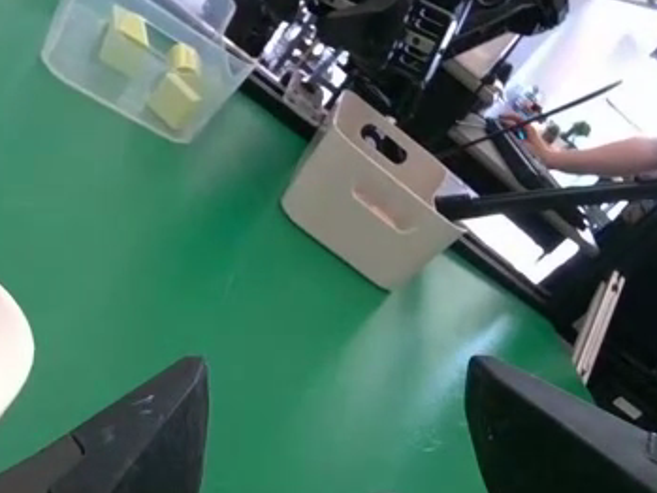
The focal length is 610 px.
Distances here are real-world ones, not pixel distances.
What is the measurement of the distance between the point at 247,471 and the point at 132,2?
1.007ft

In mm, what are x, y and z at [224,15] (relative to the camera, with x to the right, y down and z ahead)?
(-99, -217, 585)

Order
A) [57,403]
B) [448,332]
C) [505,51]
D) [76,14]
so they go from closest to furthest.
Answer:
[57,403]
[76,14]
[448,332]
[505,51]

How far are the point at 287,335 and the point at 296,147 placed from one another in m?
0.331

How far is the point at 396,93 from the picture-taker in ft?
2.293

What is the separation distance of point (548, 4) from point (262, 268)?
1.768 ft

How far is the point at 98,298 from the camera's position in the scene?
286mm

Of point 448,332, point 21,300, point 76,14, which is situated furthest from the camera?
point 448,332

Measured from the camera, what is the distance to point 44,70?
0.420 meters

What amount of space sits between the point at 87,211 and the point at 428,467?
9.83 inches

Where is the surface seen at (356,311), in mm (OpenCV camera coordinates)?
(21, 50, 465)

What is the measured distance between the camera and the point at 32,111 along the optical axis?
0.371 meters

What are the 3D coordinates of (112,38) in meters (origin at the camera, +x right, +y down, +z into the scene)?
(-0.147, -0.140, 0.410)

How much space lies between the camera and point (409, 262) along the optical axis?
1.683 feet

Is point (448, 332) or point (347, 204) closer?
point (347, 204)

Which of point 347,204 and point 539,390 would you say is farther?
point 347,204

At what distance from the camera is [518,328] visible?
703 mm

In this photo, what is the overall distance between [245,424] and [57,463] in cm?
23.1

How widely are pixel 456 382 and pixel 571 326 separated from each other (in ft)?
1.203

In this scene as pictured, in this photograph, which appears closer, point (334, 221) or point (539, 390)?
point (539, 390)

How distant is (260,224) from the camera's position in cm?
46.6

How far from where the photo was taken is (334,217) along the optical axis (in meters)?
0.492

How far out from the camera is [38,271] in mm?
272
